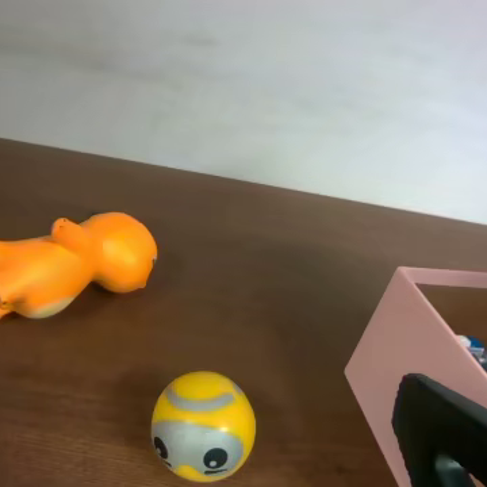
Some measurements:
Prompt: Would a line sliding down from the top of the photo reach the yellow ball toy located at (x=203, y=426) before the orange dinosaur toy located at (x=61, y=264)?
Response: no

Prompt: Going to the orange dinosaur toy located at (x=61, y=264) and then back again, does the gripper move rightward first, in the camera's view?
Response: no

Prompt: Should a person facing the camera turn right to look at the orange dinosaur toy located at (x=61, y=264)?
Response: yes

Prompt: If paint floods the photo upward from the bottom, does the yellow ball toy located at (x=203, y=426) stay clear of it longer than the orange dinosaur toy located at (x=61, y=264)?
Response: no

